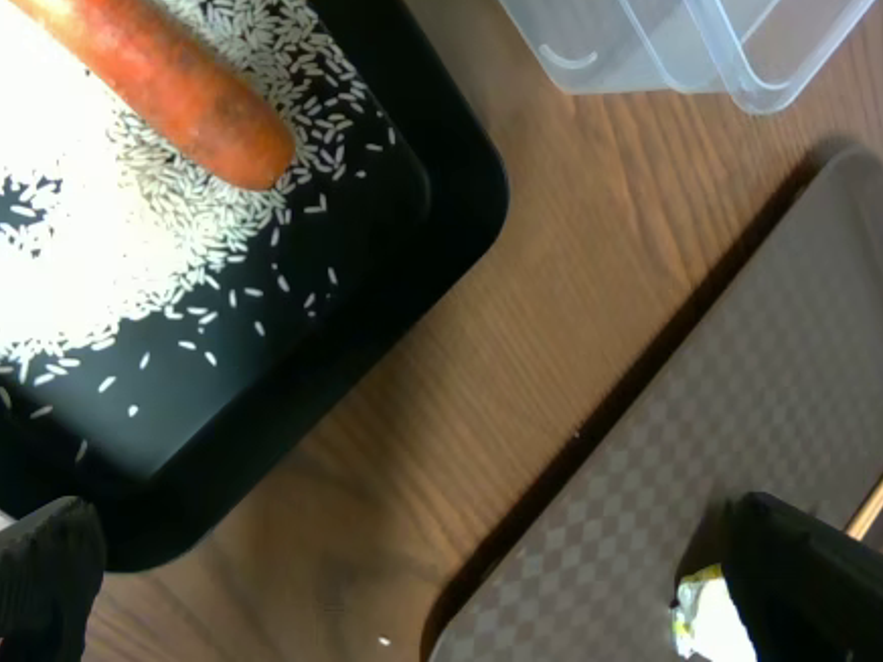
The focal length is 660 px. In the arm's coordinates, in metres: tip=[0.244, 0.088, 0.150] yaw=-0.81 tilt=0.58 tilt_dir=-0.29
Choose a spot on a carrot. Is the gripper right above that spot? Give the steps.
Carrot: at (187, 94)
Going straight down, the gripper lands at: (190, 322)
Gap right in the picture ≈ -0.003 m
Gap up in the picture ≈ 0.073 m
Picture right, in the arm's axes = (cos(yaw), sin(yaw)) = (cos(-0.81), sin(-0.81)) = (0.689, -0.724)
Picture up, in the arm's axes = (-sin(yaw), cos(yaw)) = (0.724, 0.689)
Move = gap right × picture right + gap up × picture up = -0.003 × (0.689, -0.724) + 0.073 × (0.724, 0.689) = (0.051, 0.052) m
Goal = tip + move = (0.244, 0.088) + (0.051, 0.052) = (0.295, 0.140) m
Distance to move = √(0.051² + 0.052²) = 0.073 m
Lined up (within 0.02 m)? 0.073 ≥ 0.02, so no
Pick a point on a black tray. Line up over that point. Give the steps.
Black tray: at (169, 476)
Going straight down, the gripper lands at: (190, 322)
Gap right in the picture ≈ -0.011 m
Gap up in the picture ≈ -0.054 m
Picture right, in the arm's axes = (cos(yaw), sin(yaw)) = (cos(-0.81), sin(-0.81)) = (0.689, -0.724)
Picture up, in the arm's axes = (-sin(yaw), cos(yaw)) = (0.724, 0.689)
Move = gap right × picture right + gap up × picture up = -0.011 × (0.689, -0.724) + (-0.054) × (0.724, 0.689) = (-0.047, -0.029) m
Goal = tip + move = (0.244, 0.088) + (-0.047, -0.029) = (0.197, 0.059) m
Distance to move = √((-0.047)² + (-0.029)²) = 0.055 m
Lined up already (within 0.02 m)? 0.055 ≥ 0.02, so no
